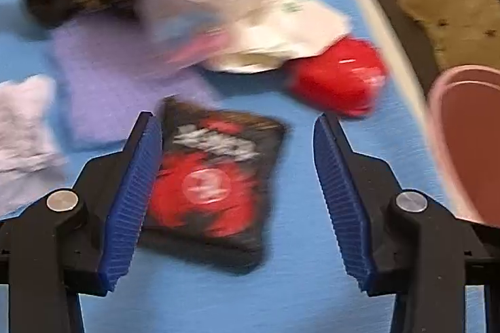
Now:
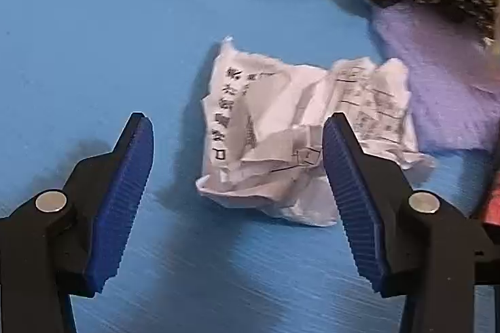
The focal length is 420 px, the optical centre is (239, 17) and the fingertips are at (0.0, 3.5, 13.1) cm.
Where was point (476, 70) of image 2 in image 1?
[144, 60]
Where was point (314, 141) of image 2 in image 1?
out of view
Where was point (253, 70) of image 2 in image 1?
out of view
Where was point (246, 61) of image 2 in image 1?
out of view
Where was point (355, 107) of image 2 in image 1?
out of view
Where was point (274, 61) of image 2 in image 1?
out of view
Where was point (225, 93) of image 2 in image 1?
out of view
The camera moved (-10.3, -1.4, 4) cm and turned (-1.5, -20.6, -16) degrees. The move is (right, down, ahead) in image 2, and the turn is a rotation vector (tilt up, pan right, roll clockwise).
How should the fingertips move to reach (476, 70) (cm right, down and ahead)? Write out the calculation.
In image 1: (144, 60)
Lens distortion: too large to triangulate
Depth ≈ 20.8 cm
Right of the camera ≈ 13.4 cm
Down from the camera ≈ 3.0 cm
Offset = (right, down, depth) - fingertips = (13.4, 3.0, 20.8) - (0.0, 3.5, 13.1) = (13.4, -0.5, 7.7) cm
Between the fingers? no
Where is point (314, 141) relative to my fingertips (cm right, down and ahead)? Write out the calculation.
In image 1: out of view, so can't triangulate
Depth ≈ 13.5 cm
Right of the camera ≈ 2.5 cm
Down from the camera ≈ 4.2 cm
Offset = (right, down, depth) - fingertips = (2.5, 4.2, 13.5) - (0.0, 3.5, 13.1) = (2.5, 0.7, 0.4) cm
Between the fingers? maybe
